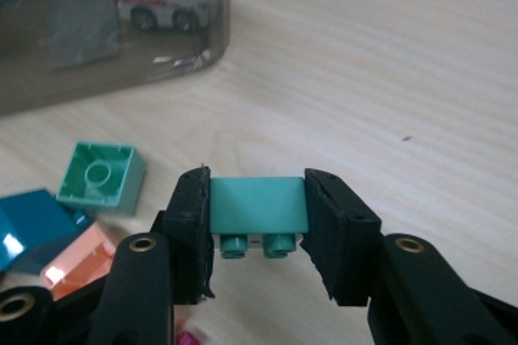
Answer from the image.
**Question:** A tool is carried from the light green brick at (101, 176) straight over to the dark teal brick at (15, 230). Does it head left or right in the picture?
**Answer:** left

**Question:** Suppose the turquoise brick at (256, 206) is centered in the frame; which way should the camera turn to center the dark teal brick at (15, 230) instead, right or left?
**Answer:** left

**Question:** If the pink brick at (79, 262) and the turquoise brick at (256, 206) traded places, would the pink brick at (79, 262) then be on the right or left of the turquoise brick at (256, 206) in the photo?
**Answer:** right

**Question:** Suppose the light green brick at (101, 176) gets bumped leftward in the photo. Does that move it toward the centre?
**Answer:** no

